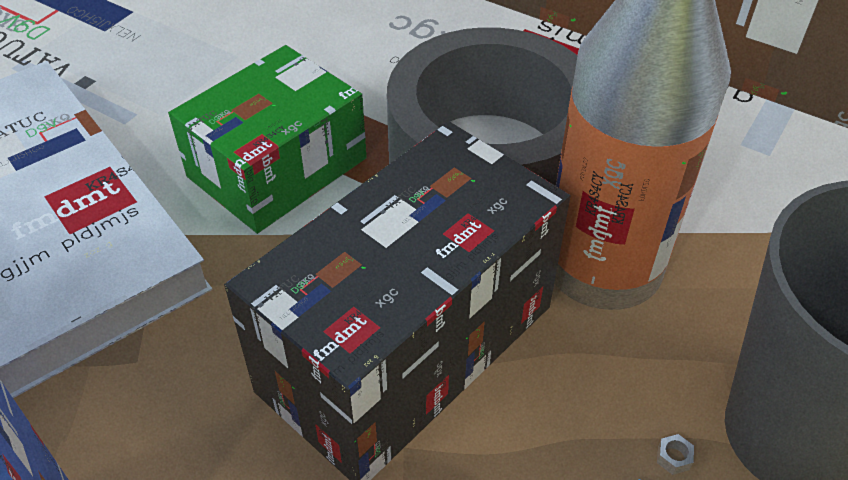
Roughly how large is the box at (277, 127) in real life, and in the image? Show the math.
Actual size ≈ 9.2 cm
Edges: (196, 184), (343, 82)
Size in the image = √((343 − 196)² + (184 − 82)²) = 179 px
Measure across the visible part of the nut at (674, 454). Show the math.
Actual size ≈ 1.4 cm
Edges: (657, 454), (693, 454)
Size in the image = 693 − 657 = 36 px
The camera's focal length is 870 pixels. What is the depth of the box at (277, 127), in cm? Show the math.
Depth = focal length × actual size ÷ size in the image = 870 × 9.2 ÷ 179 = 44.7 cm
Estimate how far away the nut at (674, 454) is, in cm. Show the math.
Depth = focal length × actual size ÷ size in the image = 870 × 1.4 ÷ 36 = 33.8 cm
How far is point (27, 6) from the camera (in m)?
0.56
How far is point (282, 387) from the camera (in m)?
0.33
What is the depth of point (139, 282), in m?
0.38
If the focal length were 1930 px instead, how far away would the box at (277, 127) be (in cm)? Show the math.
Depth = focal length × actual size ÷ size in the image = 1930 × 9.2 ÷ 179 = 99.2 cm
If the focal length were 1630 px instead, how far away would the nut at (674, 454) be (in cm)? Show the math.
Depth = focal length × actual size ÷ size in the image = 1630 × 1.4 ÷ 36 = 63.4 cm
